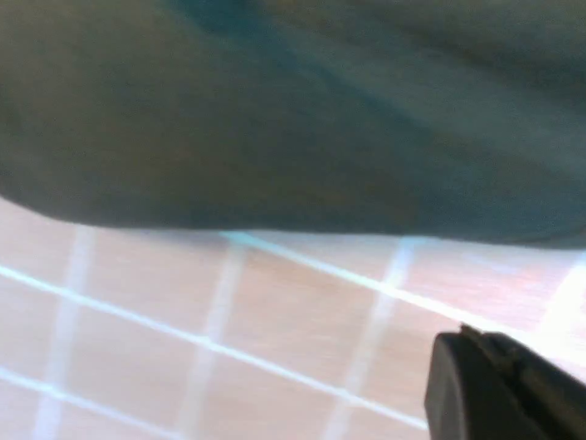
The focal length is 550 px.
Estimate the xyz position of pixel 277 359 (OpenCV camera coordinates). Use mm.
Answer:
(-5, 46, 182)

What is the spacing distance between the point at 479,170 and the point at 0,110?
0.141 meters

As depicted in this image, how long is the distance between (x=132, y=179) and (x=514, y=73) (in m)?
0.114

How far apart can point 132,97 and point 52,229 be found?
54 mm

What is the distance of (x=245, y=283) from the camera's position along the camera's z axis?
178mm

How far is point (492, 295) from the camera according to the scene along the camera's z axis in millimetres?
170

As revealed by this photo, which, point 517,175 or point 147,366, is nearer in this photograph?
point 517,175

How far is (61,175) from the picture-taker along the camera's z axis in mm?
175

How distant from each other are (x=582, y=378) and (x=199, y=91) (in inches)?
5.65

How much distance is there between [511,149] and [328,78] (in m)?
0.054

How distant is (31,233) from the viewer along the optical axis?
181mm

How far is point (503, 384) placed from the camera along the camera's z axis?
93 mm

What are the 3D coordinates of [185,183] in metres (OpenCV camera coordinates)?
(-0.033, -0.011, 0.168)

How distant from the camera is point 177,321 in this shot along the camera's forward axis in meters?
0.183

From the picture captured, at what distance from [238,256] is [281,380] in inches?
1.77

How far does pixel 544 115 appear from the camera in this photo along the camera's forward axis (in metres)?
0.152

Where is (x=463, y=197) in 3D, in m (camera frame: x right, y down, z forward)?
(0.048, -0.006, 0.160)

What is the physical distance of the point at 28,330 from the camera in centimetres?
19.0

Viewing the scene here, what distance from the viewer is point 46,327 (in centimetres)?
18.9
